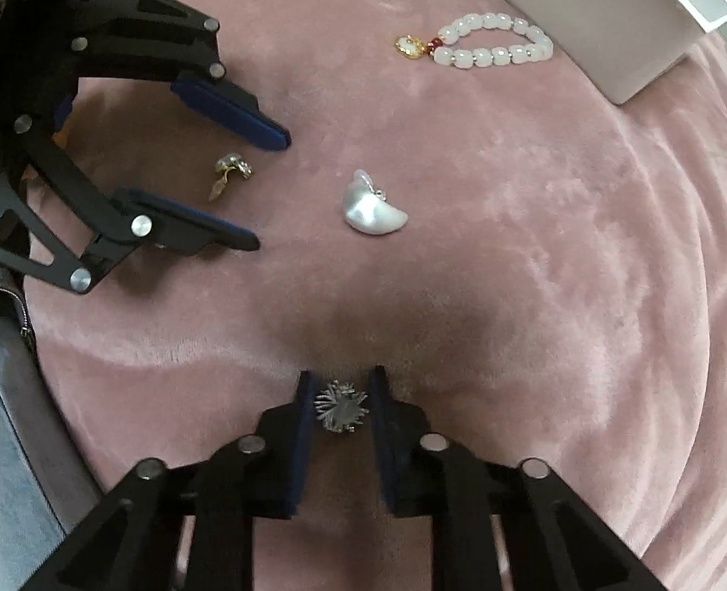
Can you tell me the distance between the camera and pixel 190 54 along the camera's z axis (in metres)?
0.093

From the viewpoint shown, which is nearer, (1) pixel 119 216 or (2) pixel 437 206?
(1) pixel 119 216

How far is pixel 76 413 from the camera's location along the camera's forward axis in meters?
0.114

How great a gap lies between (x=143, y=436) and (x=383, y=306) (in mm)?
115

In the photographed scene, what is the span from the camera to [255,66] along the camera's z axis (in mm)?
131

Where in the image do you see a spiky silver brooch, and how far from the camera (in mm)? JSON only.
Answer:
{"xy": [342, 407], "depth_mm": 109}

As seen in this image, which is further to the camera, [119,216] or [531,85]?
[531,85]

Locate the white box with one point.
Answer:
(617, 1)

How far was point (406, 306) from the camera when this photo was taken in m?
0.115

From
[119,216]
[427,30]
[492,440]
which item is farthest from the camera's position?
[427,30]

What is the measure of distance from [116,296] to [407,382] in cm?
12.8

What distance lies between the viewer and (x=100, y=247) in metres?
0.083

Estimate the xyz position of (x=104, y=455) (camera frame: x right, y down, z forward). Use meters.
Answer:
(-0.123, 0.078, 0.111)

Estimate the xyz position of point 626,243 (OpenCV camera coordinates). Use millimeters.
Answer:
(115, -22, 111)

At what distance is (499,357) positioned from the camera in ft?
0.361

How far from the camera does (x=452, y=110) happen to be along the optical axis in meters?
0.125

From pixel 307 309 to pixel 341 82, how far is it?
10.2 centimetres

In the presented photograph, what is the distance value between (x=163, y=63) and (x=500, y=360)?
167 millimetres

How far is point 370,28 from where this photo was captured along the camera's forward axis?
0.427 ft
